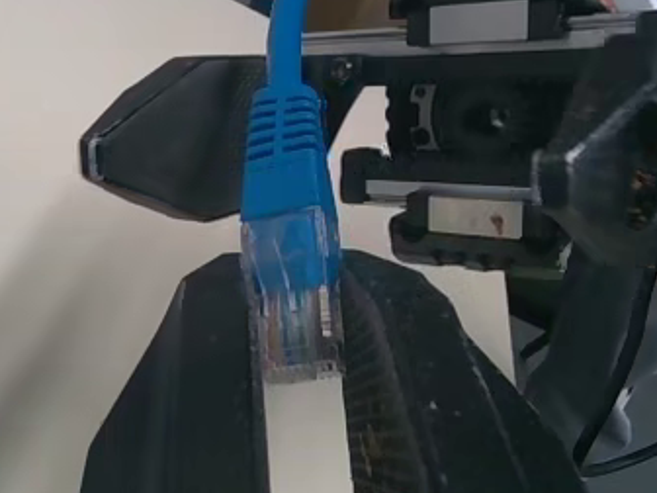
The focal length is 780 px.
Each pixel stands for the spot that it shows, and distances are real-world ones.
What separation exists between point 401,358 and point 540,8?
103 millimetres

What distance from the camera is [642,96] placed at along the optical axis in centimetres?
10.8

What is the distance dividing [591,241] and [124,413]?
70 millimetres

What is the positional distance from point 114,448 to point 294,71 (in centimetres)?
6.6

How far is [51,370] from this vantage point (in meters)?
0.26

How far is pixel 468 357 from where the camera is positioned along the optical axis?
0.244ft

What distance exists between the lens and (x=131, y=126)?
0.13 meters

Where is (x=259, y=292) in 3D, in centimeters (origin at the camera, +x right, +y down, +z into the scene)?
(-0.8, 0.6, 9.3)

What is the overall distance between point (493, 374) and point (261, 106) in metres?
0.05

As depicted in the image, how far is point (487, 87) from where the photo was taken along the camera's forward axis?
15.9 cm

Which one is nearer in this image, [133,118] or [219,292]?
[219,292]

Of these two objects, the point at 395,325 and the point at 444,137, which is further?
the point at 444,137

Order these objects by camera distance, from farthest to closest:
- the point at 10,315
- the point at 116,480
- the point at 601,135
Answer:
the point at 10,315, the point at 601,135, the point at 116,480

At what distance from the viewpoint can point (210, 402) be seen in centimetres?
6.7

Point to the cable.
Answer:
(284,157)

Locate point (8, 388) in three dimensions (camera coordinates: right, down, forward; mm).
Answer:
(-103, 46, 241)

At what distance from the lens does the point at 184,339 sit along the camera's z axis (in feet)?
0.24

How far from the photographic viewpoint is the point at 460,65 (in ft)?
0.52
